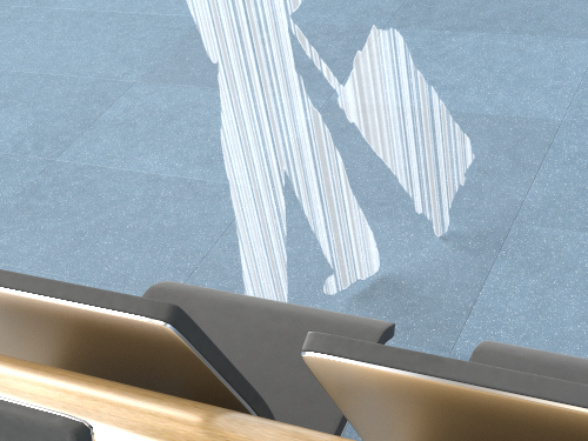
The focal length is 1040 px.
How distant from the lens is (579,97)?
3083 mm

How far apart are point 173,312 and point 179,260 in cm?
159

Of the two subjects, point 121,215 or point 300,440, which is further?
point 121,215

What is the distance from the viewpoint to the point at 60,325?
1323 mm

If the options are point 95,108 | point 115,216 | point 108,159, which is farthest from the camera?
point 95,108

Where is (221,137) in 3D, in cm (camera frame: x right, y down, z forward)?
(-15, -17, 212)

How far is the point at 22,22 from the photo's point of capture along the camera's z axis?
13.9ft

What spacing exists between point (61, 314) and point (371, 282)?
1.37 metres

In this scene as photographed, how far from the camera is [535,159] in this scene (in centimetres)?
287

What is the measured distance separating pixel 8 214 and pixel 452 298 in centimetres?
139

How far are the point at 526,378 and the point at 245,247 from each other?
132 centimetres

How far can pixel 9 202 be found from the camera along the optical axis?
3.14m

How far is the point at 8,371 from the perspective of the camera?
1.31 m

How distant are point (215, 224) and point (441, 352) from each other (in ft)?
2.70

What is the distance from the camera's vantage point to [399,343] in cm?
237

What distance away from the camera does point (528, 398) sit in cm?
99

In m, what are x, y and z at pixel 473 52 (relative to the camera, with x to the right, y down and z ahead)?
(0.58, -0.54, 3.41)

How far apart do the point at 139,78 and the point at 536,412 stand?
2.84 meters

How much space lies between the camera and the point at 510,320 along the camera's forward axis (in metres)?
2.37

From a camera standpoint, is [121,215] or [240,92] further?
[121,215]

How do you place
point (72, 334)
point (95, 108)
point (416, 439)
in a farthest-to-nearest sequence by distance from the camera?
point (95, 108), point (72, 334), point (416, 439)

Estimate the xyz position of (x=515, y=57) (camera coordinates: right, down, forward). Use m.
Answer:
(0.70, -0.52, 3.34)

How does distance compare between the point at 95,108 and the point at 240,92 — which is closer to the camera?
the point at 240,92
